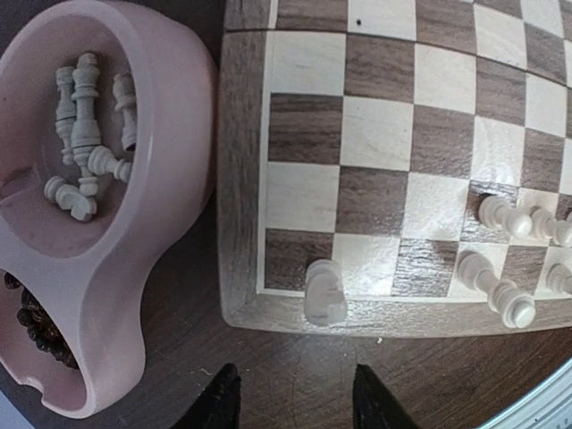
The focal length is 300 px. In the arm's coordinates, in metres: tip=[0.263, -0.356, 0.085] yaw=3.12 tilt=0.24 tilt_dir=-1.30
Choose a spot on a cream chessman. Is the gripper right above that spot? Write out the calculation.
Cream chessman: pixel (323, 292)
Spot straight below the gripper: (305, 311)
Error right in the image ≈ 0.009 m
Error up in the image ≈ 0.023 m
Image right, in the arm's axes = (cos(yaw), sin(yaw)) = (cos(3.12), sin(3.12)) = (-1.000, 0.022)
Image up, in the arm's axes = (-sin(yaw), cos(yaw)) = (-0.022, -1.000)
Move = error right × image right + error up × image up = 0.009 × (-1.000, 0.022) + 0.023 × (-0.022, -1.000) = (-0.010, -0.023) m
New position = tip + move = (0.263, -0.356) + (-0.010, -0.023) = (0.253, -0.379) m
Distance to move = √((-0.010)² + (-0.023)²) = 0.025 m
Lined up (within 0.02 m)? 0.025 ≥ 0.02, so no
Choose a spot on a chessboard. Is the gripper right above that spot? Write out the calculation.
Chessboard: pixel (393, 134)
Spot straight below the gripper: (305, 311)
Error right in the image ≈ 0.037 m
Error up in the image ≈ 0.084 m
Image right, in the arm's axes = (cos(yaw), sin(yaw)) = (cos(3.12), sin(3.12)) = (-1.000, 0.022)
Image up, in the arm's axes = (-sin(yaw), cos(yaw)) = (-0.022, -1.000)
Move = error right × image right + error up × image up = 0.037 × (-1.000, 0.022) + 0.084 × (-0.022, -1.000) = (-0.039, -0.083) m
New position = tip + move = (0.263, -0.356) + (-0.039, -0.083) = (0.224, -0.439) m
Distance to move = √((-0.039)² + (-0.083)²) = 0.092 m
Lined up (within 0.02 m)? 0.092 ≥ 0.02, so no
